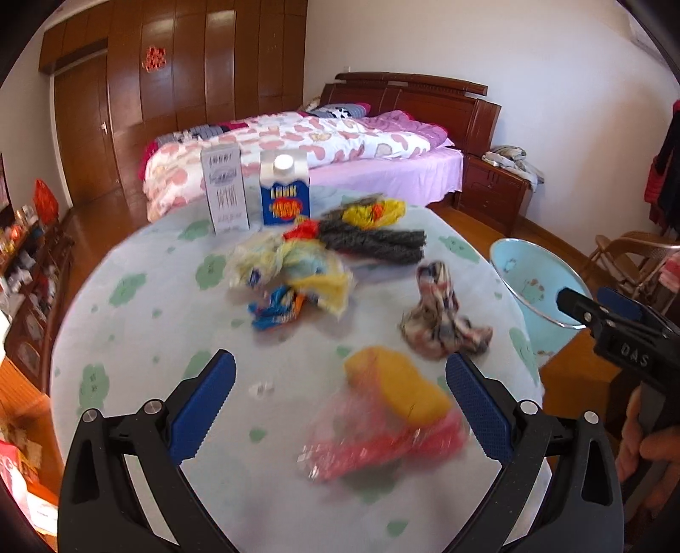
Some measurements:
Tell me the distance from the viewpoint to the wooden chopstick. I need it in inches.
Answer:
Not in the image
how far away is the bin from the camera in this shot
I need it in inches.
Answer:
17.2
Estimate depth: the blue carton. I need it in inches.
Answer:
14.2
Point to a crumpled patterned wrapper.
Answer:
(442, 323)
